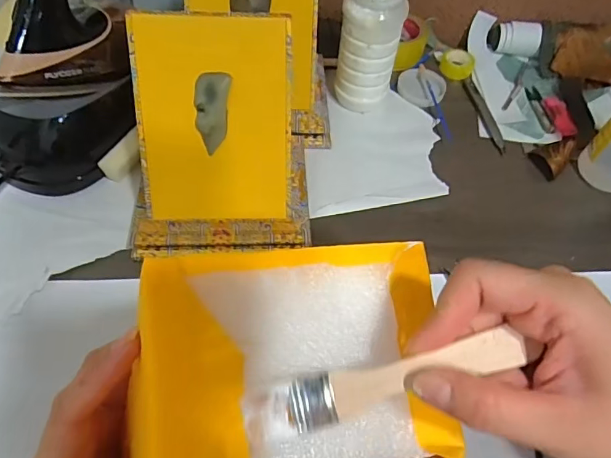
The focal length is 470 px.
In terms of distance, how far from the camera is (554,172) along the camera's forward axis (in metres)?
0.618

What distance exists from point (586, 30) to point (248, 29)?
59.2 cm

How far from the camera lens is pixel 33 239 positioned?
50.7 cm

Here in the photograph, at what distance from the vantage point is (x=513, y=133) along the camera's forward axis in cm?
66.8

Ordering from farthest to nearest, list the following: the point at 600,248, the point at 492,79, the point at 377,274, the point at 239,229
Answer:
the point at 492,79
the point at 600,248
the point at 239,229
the point at 377,274

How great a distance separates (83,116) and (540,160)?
58.5 centimetres

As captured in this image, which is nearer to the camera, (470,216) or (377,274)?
(377,274)

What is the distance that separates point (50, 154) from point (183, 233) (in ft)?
0.626

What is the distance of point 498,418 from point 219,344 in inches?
4.58

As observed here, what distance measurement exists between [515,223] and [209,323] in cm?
49.3

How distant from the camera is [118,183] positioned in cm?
57.8

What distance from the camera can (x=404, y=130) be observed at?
26.23 inches

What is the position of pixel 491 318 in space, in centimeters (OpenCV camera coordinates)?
(8.3, 4.0, 20.9)

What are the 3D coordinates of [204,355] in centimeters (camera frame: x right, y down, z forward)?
(-4.3, 5.3, 19.5)

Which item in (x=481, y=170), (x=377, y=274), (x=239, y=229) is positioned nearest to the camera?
(x=377, y=274)

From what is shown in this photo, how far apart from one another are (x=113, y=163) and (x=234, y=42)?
224mm

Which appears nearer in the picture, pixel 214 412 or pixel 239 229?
pixel 214 412

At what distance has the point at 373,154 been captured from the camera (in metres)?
0.638

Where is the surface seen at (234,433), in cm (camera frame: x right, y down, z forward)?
(-3.0, 8.5, 19.2)

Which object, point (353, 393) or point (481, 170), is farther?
point (481, 170)

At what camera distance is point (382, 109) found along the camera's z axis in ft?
2.256

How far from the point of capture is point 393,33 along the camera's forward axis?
1.964 feet

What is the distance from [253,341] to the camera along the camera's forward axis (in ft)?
0.683
